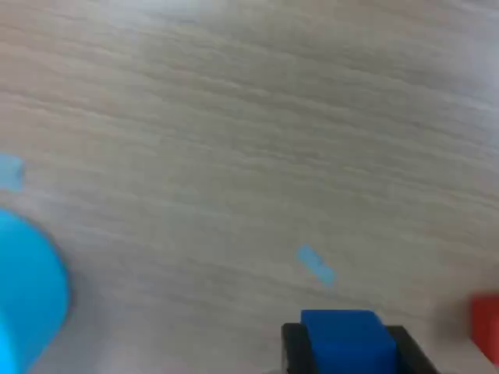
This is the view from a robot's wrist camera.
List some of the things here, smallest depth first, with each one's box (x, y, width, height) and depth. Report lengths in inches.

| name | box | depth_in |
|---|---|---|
| light blue cup | [0, 208, 69, 166] | 7.6 |
| red block | [470, 294, 29, 71] | 8.8 |
| blue tape piece | [297, 245, 37, 41] | 9.1 |

